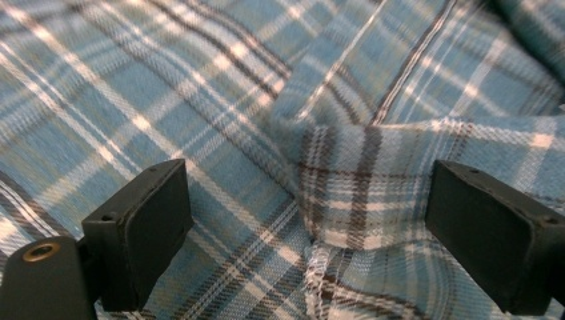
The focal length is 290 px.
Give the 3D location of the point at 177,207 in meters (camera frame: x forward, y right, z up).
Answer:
(0.081, -0.029, -0.013)

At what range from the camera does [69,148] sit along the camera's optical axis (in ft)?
0.33

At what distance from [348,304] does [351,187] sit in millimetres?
32

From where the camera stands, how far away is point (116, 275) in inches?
2.40

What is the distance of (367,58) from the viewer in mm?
123

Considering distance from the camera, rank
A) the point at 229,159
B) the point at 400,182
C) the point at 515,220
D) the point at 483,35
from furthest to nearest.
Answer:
the point at 483,35, the point at 229,159, the point at 400,182, the point at 515,220

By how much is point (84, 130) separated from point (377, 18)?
0.13m

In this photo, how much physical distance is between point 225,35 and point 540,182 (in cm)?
12.0

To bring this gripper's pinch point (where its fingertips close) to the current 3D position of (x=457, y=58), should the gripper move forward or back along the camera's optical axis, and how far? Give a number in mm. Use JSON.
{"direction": "forward", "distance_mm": 24}

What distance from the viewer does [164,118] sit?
10.6 cm

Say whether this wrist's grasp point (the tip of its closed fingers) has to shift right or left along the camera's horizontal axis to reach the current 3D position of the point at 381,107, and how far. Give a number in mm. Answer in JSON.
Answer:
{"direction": "right", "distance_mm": 30}

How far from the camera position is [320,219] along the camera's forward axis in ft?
0.27

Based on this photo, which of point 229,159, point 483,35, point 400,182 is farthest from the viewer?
point 483,35

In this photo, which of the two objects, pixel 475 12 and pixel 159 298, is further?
pixel 475 12

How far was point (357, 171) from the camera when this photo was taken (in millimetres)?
83

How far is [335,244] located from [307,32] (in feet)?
0.31

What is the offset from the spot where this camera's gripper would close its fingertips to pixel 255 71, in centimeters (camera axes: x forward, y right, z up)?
(0.4, -2.1, 4.4)

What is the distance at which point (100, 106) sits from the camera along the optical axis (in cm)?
10.4

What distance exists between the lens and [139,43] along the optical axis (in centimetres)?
11.1

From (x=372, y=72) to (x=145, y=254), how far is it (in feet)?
0.35

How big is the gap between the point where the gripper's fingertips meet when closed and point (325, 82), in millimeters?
39

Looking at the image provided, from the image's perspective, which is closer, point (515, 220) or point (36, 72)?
point (515, 220)

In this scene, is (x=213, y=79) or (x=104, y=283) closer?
(x=104, y=283)

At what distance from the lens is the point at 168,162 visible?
0.09 meters

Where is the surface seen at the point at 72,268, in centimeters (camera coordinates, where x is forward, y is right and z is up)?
(5.4, -3.9, -2.0)

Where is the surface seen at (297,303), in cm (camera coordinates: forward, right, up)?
(9.3, 0.5, -4.6)

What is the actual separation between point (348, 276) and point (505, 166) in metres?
0.06
